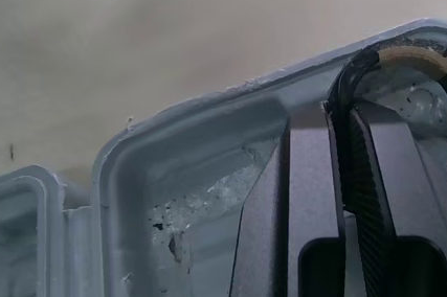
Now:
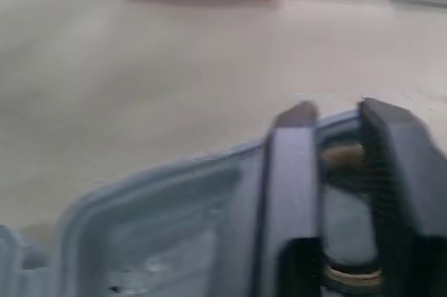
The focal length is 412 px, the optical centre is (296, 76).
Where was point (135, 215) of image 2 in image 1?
[175, 152]
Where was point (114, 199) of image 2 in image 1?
[152, 135]
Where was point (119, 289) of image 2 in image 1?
[163, 226]
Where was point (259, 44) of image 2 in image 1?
out of view
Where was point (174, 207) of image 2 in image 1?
[216, 144]
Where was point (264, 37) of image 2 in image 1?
out of view
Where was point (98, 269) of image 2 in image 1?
[141, 207]
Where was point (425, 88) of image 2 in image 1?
out of view
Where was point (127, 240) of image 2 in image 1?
[168, 177]
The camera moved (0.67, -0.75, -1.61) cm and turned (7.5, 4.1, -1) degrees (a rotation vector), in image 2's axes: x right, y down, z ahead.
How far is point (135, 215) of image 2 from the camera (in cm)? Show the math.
In image 1: (175, 152)
Lens distortion: small
Without the rotation = (175, 152) rotated by (-7.5, -4.1, 1) degrees = (136, 210)
Shift in y = 210 - 215 = -5 px, too small to triangulate
Depth: about 13.7 cm
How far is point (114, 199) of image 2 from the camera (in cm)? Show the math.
In image 1: (152, 135)
Lens distortion: small
Without the rotation = (152, 135) rotated by (-7.5, -4.1, 1) degrees = (112, 191)
Shift in y = 191 - 199 = -8 px, too small to triangulate
Depth: about 13.2 cm
